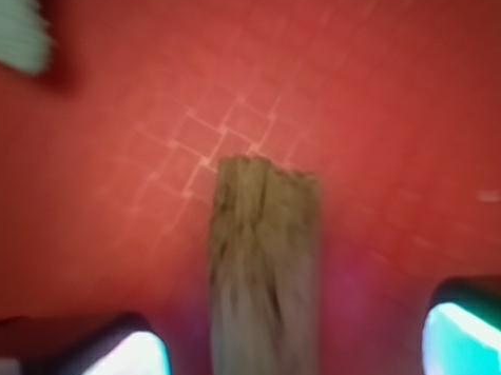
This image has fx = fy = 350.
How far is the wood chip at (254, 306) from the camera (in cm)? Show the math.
Actual size ≈ 2.1 cm
Edges: (210, 306), (316, 306)
Size in pixels = 316 − 210 = 106 px
Distance = focal length × actual size ÷ size in pixels = 350 × 2.1 ÷ 106 = 6.9 cm
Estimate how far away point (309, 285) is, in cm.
6.8
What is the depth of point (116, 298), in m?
0.072
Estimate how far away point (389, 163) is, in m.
0.082
